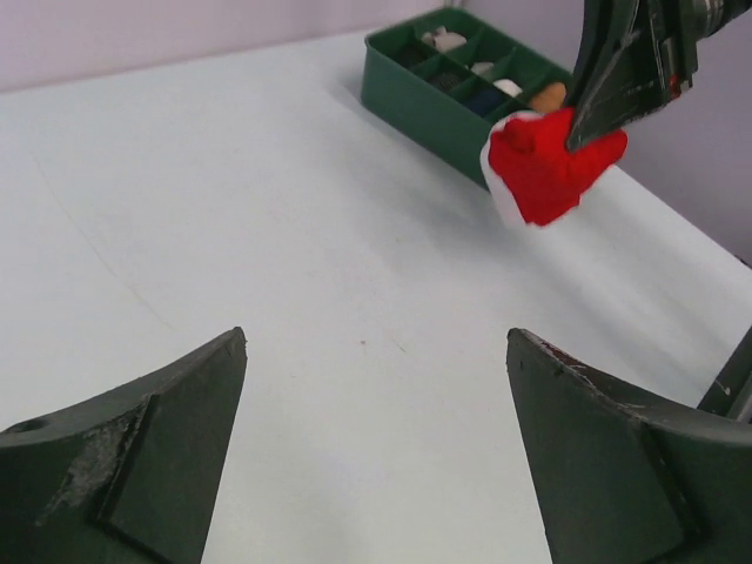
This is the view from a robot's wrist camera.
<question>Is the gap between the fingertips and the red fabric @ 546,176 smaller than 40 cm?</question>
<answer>Yes</answer>
